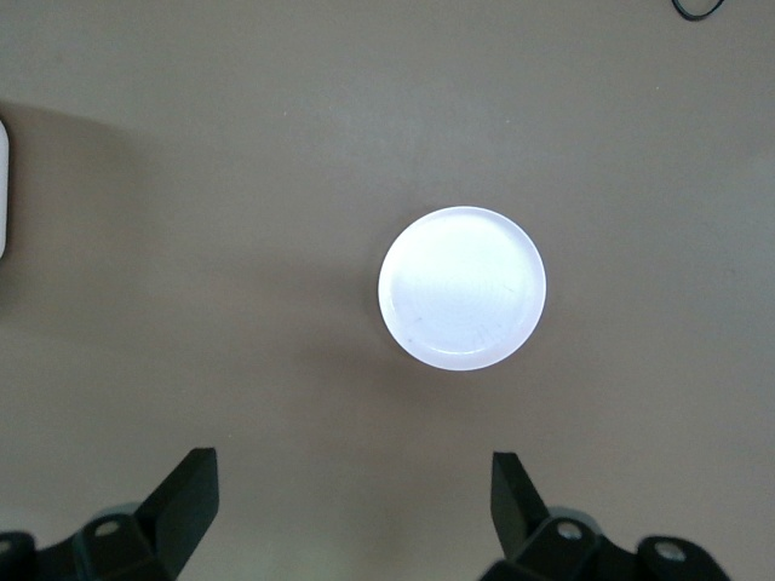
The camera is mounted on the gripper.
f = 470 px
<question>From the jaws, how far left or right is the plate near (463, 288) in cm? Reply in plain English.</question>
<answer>Something like 10 centimeters right.</answer>
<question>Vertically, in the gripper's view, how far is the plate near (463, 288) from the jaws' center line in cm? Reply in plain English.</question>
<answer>Looks like 2 centimeters up.</answer>
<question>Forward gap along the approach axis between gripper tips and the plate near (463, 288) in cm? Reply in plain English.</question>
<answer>Still 37 centimeters.</answer>
